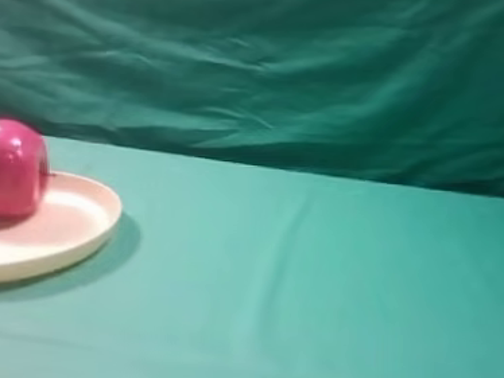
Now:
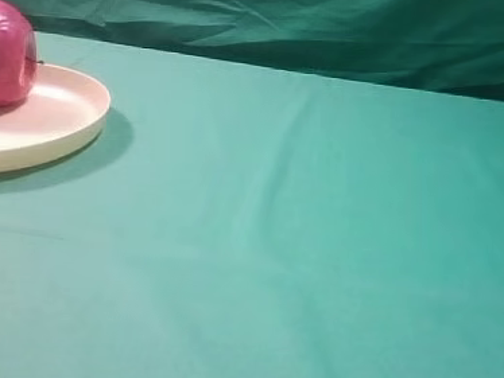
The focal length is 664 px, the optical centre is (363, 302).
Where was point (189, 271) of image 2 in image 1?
[191, 376]
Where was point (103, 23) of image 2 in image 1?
[114, 128]
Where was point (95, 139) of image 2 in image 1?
[105, 244]
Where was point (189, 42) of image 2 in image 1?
[194, 144]
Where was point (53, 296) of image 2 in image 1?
out of view
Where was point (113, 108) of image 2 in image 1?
[123, 213]
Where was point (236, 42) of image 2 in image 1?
[238, 144]
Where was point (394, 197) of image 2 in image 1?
[386, 295]
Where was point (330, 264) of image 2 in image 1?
[326, 365]
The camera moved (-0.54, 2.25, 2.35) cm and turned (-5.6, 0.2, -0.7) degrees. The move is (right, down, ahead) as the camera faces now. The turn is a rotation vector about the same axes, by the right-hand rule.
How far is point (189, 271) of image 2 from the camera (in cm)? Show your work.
In image 1: (191, 376)
Lens distortion: small
Corrected for the turn = (191, 376) rotated by (5.6, -0.2, 0.7) degrees = (189, 309)
Disparity in y = 309 - 271 = 38 px
Pixels from centre = 309 - 302 = 7 px
Depth = (focal length × move down - pixels from centre × move ahead) / disparity = (664 × 2.25 - 7 × 2.35) / 38 = (1494 - 16.45) / 38 = 1477.55 / 38 = 38.9 cm
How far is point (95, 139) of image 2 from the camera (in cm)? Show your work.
In image 1: (105, 244)
Lens distortion: small
Corrected for the turn = (105, 244) rotated by (5.6, -0.2, 0.7) degrees = (100, 174)
Disparity in y = 174 - 139 = 35 px
Pixels from centre = 174 - 302 = -128 px
Depth = (focal length × move down - pixels from centre × move ahead) / disparity = (664 × 2.25 - (-128) × 2.35) / 35 = (1494 - (-300.8)) / 35 = 1794.8 / 35 = 51.3 cm
